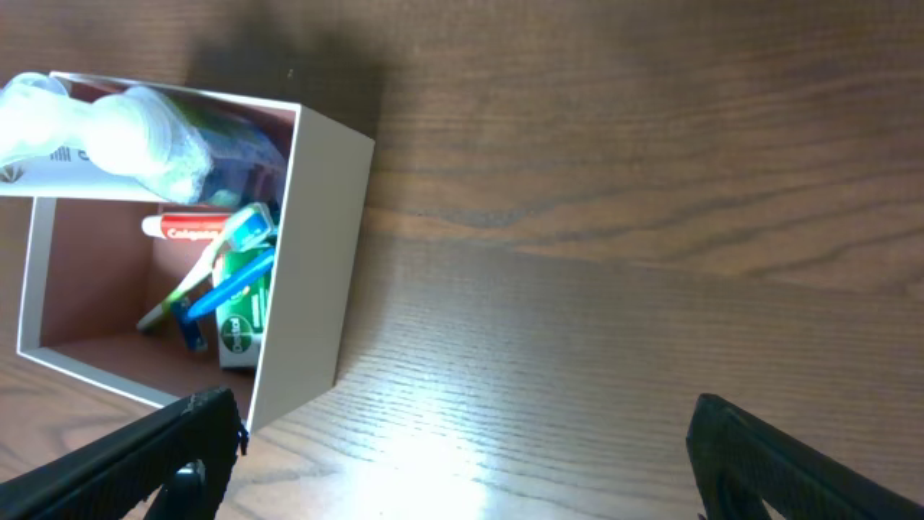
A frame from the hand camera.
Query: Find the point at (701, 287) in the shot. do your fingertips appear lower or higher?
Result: lower
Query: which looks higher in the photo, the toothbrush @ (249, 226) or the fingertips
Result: the toothbrush @ (249, 226)
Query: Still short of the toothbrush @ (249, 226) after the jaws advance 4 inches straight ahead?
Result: yep
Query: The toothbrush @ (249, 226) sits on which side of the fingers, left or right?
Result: left
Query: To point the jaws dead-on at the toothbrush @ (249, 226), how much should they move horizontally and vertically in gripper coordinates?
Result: 5.5 inches to the left and 1.5 inches down
